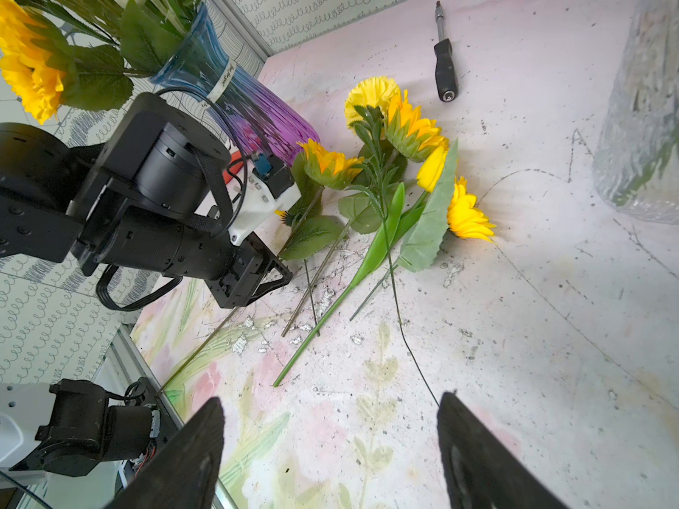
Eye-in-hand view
From the viewpoint of this photo, the spot at pixel (374, 339) is 11.4 inches away.
Seen from the camera, the spot at pixel (481, 97) lies at a depth of 12.7 inches.
Measured from the camera, the spot at pixel (176, 34) is 10.5 inches away.
